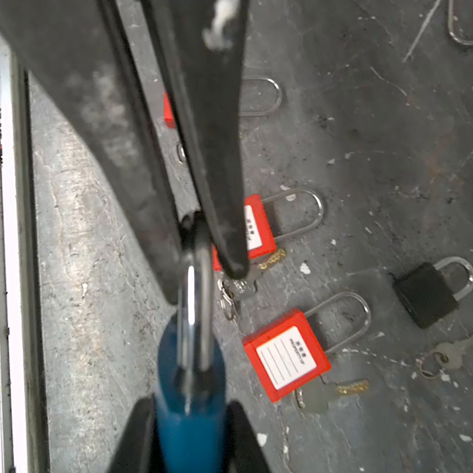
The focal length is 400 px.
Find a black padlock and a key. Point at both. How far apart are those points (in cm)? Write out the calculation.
Black padlock: pixel (429, 299), depth ≈ 26.5 cm
Key: pixel (316, 392), depth ≈ 27.1 cm
Difference in the image plane ≈ 9.6 cm
Depth difference = 27.1 − 26.5 = 0.6 cm
Distance = √(difference in the image plane² + depth difference²) = √(9.6² + 0.6²) = 9.6 cm
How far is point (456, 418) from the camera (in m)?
0.26
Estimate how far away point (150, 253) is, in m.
0.07
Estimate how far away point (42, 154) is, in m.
0.31
